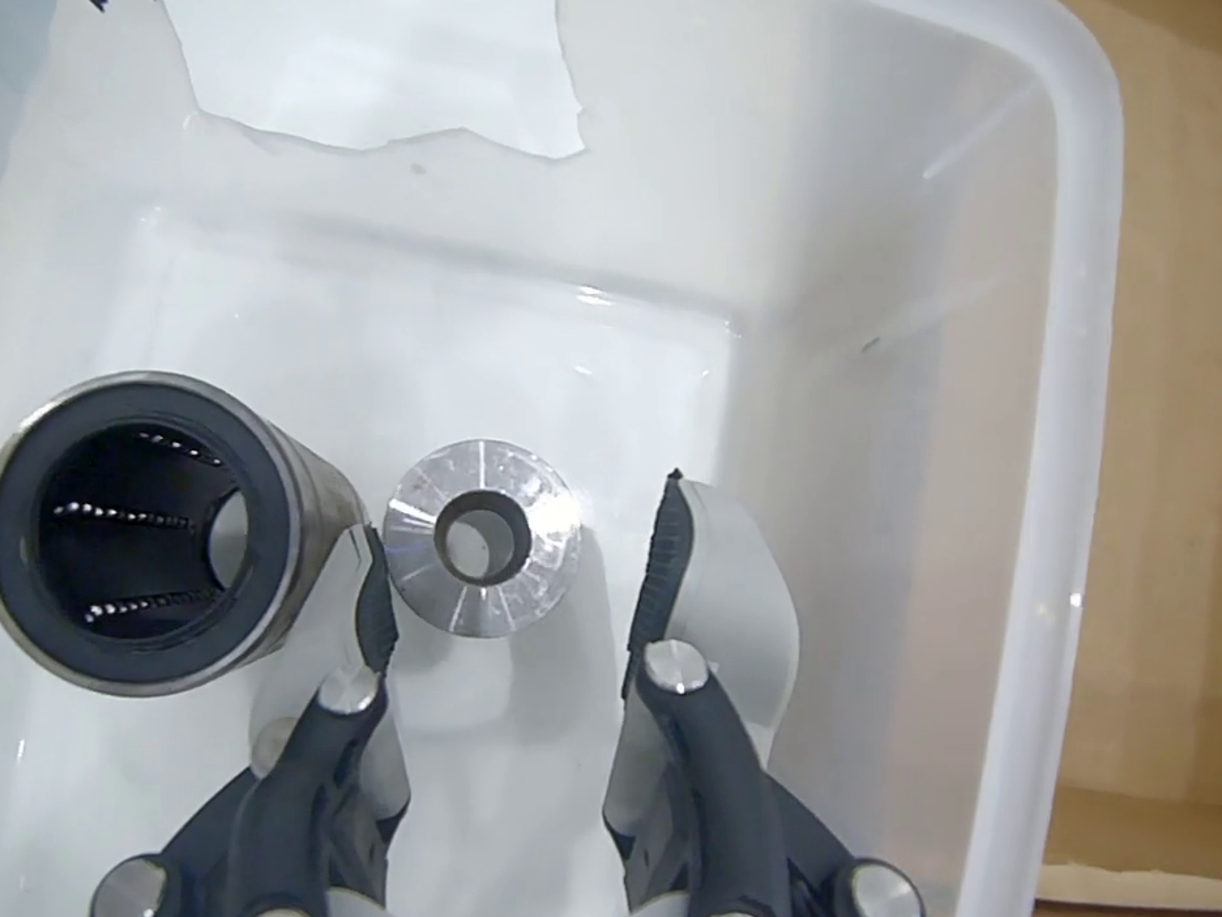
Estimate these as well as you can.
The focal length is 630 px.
### Does the small silver bushing located at [478, 585] fit in 2cm of space side to side?
A. Yes
B. No
B

### What's the distance between the dark-bored linear bearing located at [140, 530] and the small silver bushing located at [478, 585]? Roughly is fine.
7cm.

### The small silver bushing located at [478, 585] — depth?
A. 12cm
B. 115cm
C. 54cm
D. 25cm
A

